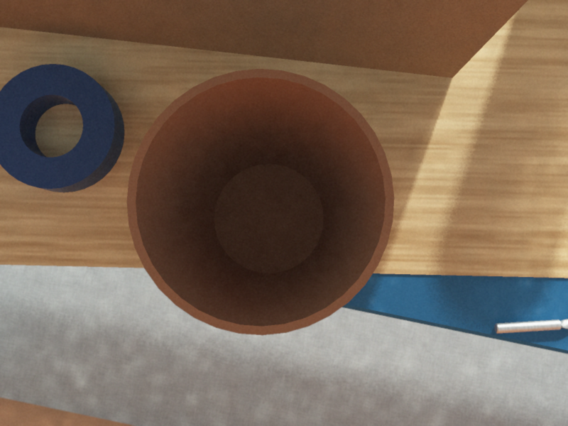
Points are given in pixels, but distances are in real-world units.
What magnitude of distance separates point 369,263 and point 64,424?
0.893 meters

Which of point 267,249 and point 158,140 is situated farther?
point 267,249

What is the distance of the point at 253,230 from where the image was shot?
31.1 cm

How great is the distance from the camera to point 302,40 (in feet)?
0.952

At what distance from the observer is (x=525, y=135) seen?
0.318m

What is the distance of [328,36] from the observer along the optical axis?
28.1 cm

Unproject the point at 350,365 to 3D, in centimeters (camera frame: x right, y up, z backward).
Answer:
(11.3, -25.9, -101.0)

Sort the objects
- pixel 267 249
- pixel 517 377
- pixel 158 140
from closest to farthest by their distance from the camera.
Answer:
pixel 158 140
pixel 267 249
pixel 517 377

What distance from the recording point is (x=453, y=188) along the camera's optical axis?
316 mm

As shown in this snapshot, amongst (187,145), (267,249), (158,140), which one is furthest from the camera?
(267,249)

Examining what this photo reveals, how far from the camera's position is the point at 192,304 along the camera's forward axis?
20.0 cm

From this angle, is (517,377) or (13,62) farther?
(517,377)

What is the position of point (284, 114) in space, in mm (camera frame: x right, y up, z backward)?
(0, 39, -237)

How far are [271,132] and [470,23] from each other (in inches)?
3.74

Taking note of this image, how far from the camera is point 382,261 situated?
31.4cm

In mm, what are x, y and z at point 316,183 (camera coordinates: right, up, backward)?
(16, 15, -302)

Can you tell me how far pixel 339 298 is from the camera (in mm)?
199

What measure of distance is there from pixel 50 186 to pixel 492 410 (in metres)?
0.918

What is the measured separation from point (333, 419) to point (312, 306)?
859 millimetres

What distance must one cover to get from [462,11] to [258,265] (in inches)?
6.11

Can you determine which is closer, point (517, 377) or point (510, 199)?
point (510, 199)

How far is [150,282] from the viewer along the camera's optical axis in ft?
3.342

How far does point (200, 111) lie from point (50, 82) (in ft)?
0.410
